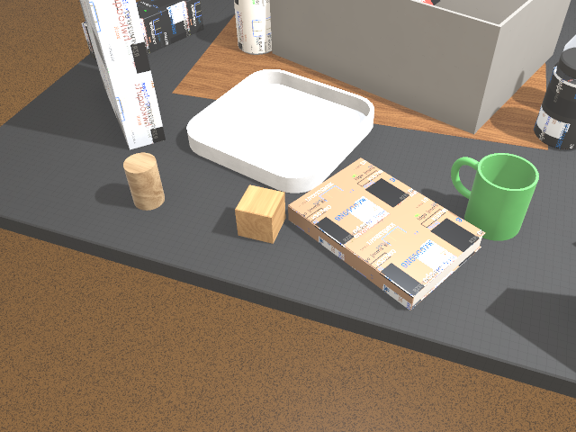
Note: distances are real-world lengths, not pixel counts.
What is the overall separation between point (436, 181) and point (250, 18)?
448 mm

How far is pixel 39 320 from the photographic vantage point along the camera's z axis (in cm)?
138.0

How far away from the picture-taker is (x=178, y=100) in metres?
0.943

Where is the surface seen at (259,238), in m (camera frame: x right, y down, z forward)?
(-0.035, 0.028, 0.710)

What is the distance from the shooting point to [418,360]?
4.194 feet

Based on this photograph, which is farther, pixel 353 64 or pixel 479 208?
pixel 353 64

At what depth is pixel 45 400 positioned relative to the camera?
1232 millimetres

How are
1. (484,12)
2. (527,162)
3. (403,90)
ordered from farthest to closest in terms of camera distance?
(484,12) > (403,90) > (527,162)

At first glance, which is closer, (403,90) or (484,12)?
(403,90)

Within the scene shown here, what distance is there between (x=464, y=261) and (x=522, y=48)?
37.7 centimetres

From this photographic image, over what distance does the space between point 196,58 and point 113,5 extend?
0.335m

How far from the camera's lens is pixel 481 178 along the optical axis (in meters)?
0.664

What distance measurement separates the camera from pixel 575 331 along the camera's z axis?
60.8cm

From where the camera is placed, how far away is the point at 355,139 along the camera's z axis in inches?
32.62

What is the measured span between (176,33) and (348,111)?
393mm

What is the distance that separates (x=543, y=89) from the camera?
3.079 feet

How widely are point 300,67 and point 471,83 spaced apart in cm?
31.8

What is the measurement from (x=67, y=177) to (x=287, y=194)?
0.314 m

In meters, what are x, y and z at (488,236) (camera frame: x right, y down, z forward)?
(0.245, 0.025, 0.701)

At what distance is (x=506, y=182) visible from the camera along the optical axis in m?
0.717

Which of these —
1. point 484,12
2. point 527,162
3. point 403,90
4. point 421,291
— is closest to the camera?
point 421,291

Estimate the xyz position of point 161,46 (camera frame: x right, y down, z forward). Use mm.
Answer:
(-235, -315, 1066)

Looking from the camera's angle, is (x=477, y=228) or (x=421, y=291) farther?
(x=477, y=228)
